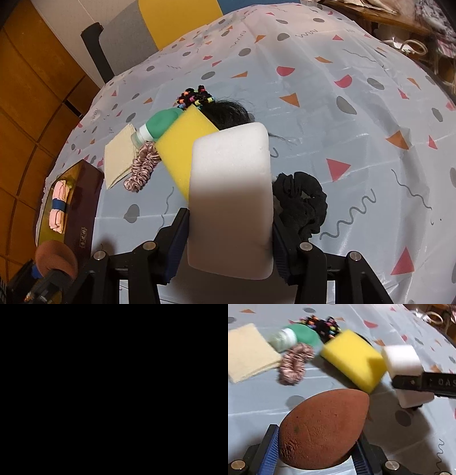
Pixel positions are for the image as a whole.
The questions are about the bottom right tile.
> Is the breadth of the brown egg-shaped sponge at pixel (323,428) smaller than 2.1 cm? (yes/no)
No.
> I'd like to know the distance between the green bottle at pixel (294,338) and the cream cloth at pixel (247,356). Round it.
I get 9 cm.
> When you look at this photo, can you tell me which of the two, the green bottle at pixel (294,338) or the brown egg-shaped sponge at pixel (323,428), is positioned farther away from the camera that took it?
My answer is the green bottle.
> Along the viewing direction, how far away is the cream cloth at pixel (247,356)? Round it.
Roughly 27 cm.
